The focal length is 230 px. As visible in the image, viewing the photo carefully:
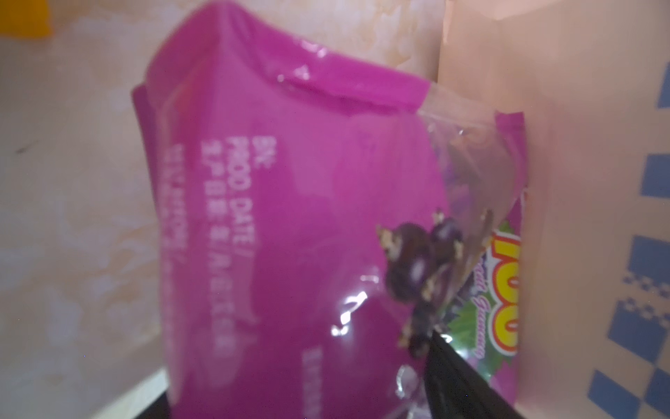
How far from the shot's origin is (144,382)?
91mm

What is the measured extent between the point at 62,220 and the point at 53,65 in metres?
0.045

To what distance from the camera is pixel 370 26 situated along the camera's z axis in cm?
13.4

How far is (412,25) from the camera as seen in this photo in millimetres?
152

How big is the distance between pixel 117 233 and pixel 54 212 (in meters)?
0.017

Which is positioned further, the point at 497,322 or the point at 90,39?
the point at 497,322

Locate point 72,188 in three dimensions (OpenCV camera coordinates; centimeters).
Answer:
(-8.3, -0.6, 7.6)

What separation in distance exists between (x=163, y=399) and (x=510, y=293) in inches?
5.46

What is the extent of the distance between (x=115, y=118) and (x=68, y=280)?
0.053m

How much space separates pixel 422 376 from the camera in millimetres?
71

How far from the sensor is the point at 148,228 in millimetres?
88

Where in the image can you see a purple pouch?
(290, 217)

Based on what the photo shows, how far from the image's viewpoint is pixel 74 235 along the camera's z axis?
77 mm

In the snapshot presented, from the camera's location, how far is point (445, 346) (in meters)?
0.080

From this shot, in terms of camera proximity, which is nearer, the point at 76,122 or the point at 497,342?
the point at 76,122

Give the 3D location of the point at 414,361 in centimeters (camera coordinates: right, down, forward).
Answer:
(2.5, 4.1, 6.8)

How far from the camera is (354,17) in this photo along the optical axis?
0.418ft

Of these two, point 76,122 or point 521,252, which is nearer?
point 76,122
